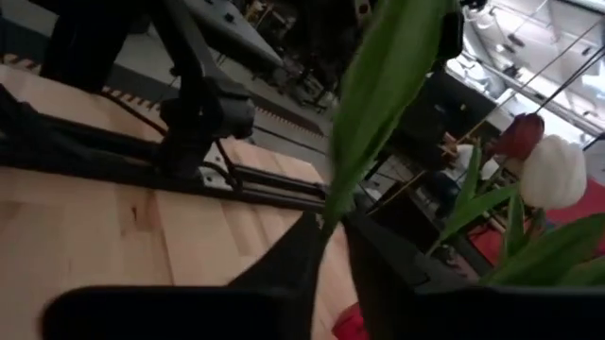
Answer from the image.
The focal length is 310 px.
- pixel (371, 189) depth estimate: 3.28 meters
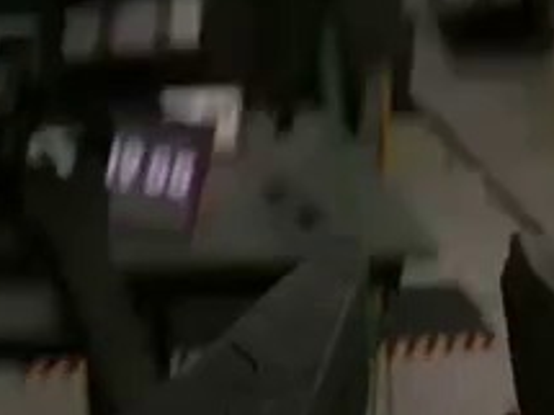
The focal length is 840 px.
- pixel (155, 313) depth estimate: 0.93 meters
